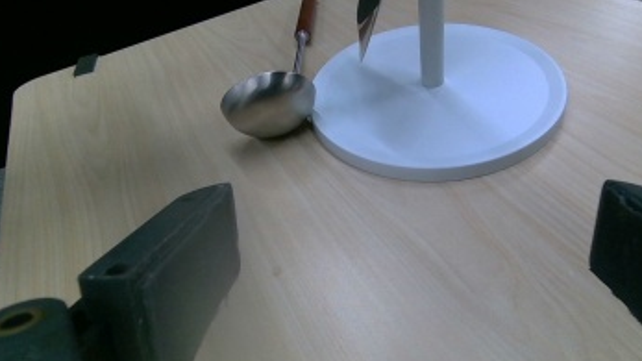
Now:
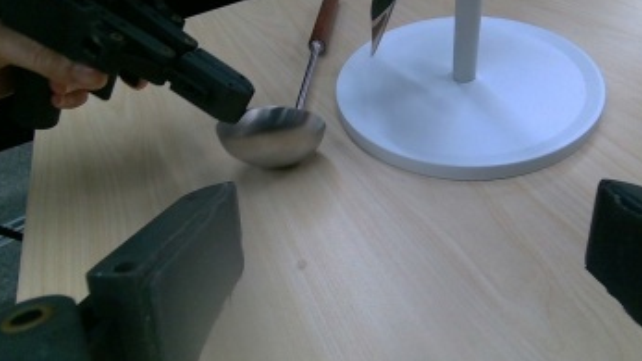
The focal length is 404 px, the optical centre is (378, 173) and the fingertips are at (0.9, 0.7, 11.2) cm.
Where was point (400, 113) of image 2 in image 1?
[373, 120]
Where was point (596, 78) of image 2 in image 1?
[558, 78]
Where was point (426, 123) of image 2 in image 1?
[397, 128]
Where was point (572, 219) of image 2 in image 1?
[537, 214]
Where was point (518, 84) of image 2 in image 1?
[485, 86]
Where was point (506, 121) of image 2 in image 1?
[473, 122]
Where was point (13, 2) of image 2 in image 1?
out of view
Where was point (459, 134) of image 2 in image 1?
[428, 136]
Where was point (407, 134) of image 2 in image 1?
[380, 139]
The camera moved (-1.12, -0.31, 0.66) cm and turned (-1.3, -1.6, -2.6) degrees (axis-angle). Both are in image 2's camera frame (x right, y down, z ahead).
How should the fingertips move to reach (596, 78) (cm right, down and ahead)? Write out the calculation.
In image 1: (558, 78)
Lens distortion: small
With the camera's turn undone = (558, 78) rotated by (1.3, 1.6, 2.6) degrees = (577, 76)
Shift in x = 577 − 596 = -19 px
Pixels from centre = 577 − 378 = 199 px
Depth = (focal length × move right − pixels from centre × move ahead) / shift = (404 × (-1.12) − 199 × 0.66) / (-19) = (-452.48 − 131.34) / (-19) = -583.82 / (-19) = 30.7 cm
Right of the camera ≈ 16.7 cm
Down from the camera ≈ -7.3 cm
Offset = (right, down, depth) − fingertips = (16.7, -7.3, 30.7) − (0.9, 0.7, 11.2) = (15.8, -8.0, 19.5) cm
Is that point where the fingertips would close? no
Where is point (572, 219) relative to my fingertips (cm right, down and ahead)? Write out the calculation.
In image 1: (537, 214)
Lens distortion: small
With the camera's turn undone = (537, 214) rotated by (1.3, 1.6, 2.6) degrees = (548, 213)
Shift in x = 548 − 572 = -24 px
Pixels from centre = 548 − 378 = 170 px
Depth = (focal length × move right − pixels from centre × move ahead) / shift = (404 × (-1.12) − 170 × 0.66) / (-24) = (-452.48 − 112.2) / (-24) = -564.68 / (-24) = 23.5 cm
Right of the camera = (x − centre x) × depth / focal length = (572 − 378) × 23.5 / 404 = 11.3 cm
Down from the camera = (y − centre y) × depth / focal length = (219 − 173) × 23.5 / 404 = 2.7 cm
Offset = (right, down, depth) − fingertips = (11.3, 2.7, 23.5) − (0.9, 0.7, 11.2) = (10.4, 2.0, 12.3) cm
Is that point where the fingertips would close? no
